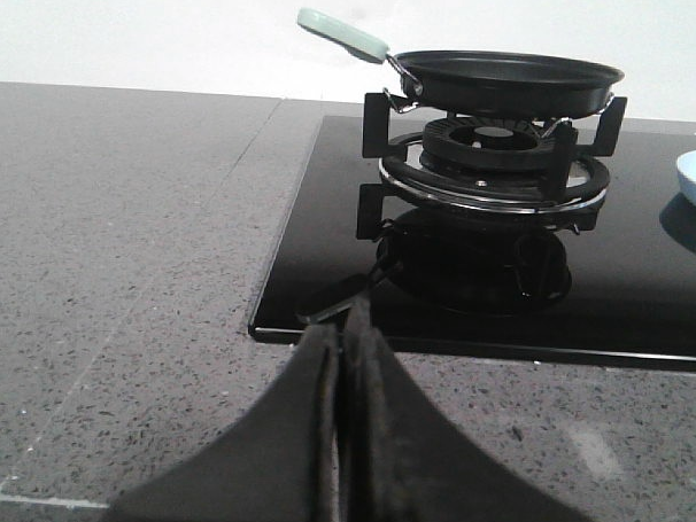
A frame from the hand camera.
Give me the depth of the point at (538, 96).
34.4 centimeters
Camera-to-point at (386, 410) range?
8.4 centimeters
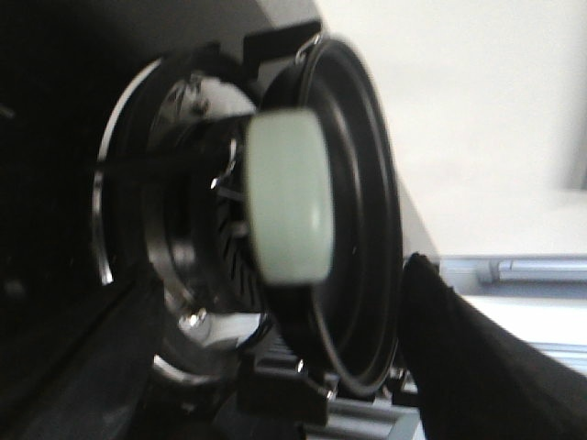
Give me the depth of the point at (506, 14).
43.8 centimeters
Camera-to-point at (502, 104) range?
56.7 centimeters
